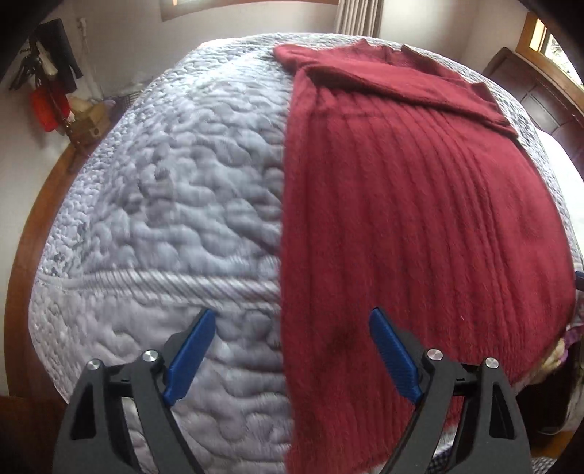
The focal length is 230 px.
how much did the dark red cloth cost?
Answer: i can't tell its price from a photo.
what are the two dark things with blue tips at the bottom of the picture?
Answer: they look like the fingers of a gripper.
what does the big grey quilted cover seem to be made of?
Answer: it seems to be made of padded fabric.
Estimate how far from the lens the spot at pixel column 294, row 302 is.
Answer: approx. 4.8 in
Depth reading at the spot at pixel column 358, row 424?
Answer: approx. 4.0 in
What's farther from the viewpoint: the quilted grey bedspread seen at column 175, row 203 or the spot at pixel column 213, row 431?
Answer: the quilted grey bedspread seen at column 175, row 203
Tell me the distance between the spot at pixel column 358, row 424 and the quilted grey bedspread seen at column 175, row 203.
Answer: approx. 7.1 in
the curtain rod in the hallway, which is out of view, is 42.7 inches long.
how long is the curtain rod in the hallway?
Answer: 42.7 inches
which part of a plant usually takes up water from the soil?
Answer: the roots
